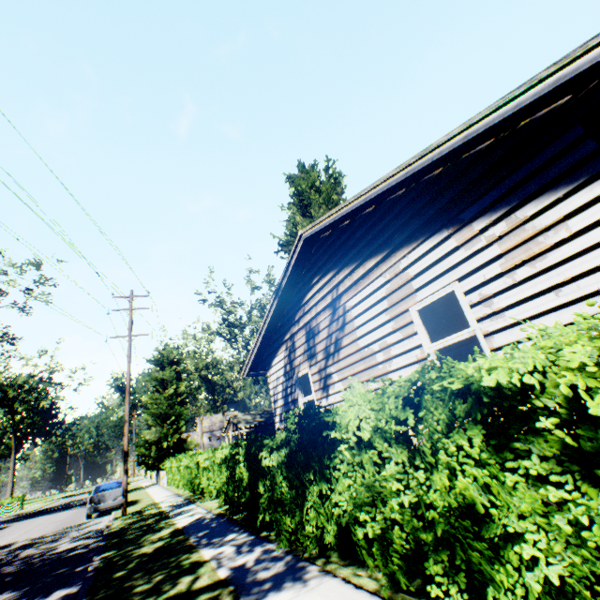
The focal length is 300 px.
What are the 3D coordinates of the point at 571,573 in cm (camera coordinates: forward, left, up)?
(215, -195, -196)

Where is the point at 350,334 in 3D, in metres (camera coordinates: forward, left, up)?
(7.02, -1.17, -0.80)

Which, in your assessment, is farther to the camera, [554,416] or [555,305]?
[555,305]

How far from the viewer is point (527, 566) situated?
234 centimetres

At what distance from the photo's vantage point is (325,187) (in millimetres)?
18578

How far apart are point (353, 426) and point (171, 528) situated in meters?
8.78

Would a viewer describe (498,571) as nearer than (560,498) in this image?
No

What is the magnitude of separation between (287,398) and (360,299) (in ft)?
15.7

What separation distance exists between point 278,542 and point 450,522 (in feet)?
14.7

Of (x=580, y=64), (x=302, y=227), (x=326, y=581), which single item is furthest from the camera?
(x=302, y=227)

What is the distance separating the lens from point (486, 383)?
2.25 metres

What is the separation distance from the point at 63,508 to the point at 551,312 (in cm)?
3954

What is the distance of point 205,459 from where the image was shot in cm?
1429

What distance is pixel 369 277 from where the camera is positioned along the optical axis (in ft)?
21.3

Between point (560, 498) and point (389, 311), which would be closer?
point (560, 498)

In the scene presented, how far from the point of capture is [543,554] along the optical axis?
2.27 meters

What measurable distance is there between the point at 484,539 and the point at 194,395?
73.1 m

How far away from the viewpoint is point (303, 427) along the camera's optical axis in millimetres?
5457

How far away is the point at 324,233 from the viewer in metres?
8.05

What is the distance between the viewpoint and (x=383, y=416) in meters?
3.60

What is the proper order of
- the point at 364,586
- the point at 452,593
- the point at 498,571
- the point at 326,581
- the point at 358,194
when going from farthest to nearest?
the point at 358,194, the point at 326,581, the point at 364,586, the point at 452,593, the point at 498,571

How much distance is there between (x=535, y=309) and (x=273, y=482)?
556cm

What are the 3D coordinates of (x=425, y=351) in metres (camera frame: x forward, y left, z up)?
(5.19, -2.16, -0.88)
